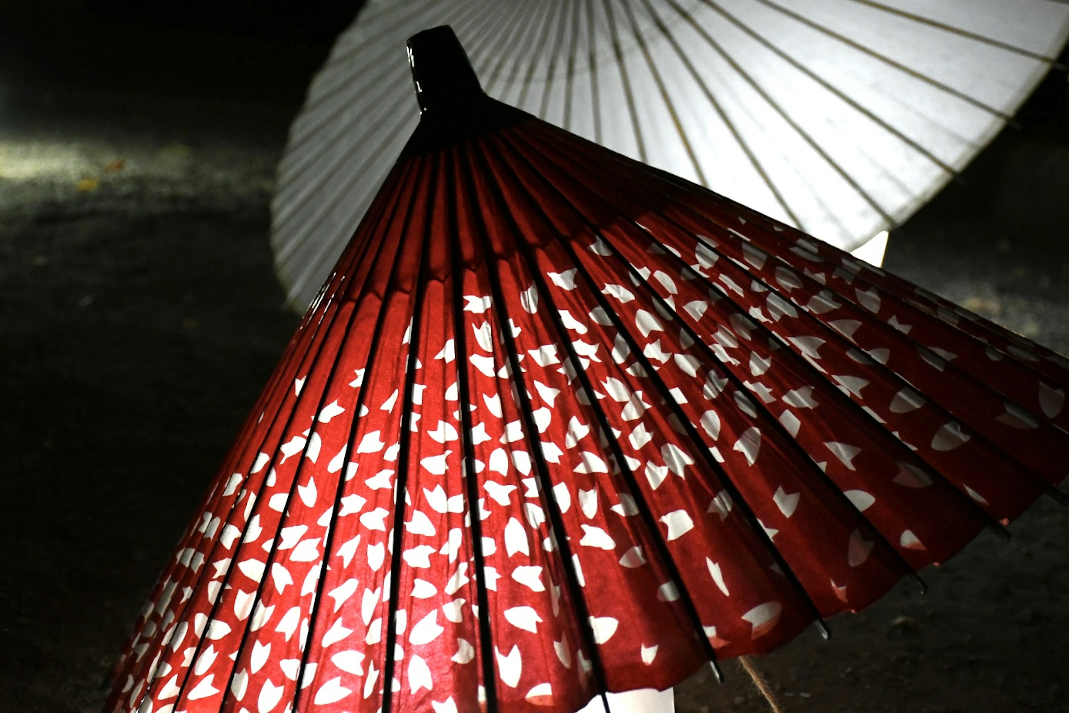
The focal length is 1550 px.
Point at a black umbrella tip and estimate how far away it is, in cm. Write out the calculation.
Position in the image: (441, 70)
Endpoints: (424, 30), (456, 105)
Apparent span = sqrt((456 - 424)**2 + (105 - 30)**2) = 82 px
True span ~ 6.5 cm
Distance from the camera = focal length * true span / apparent span = 1550 * 6.5 / 82 = 122.9 cm
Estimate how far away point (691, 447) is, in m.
1.126
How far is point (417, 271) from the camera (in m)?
1.189
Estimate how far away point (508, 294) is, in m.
1.167
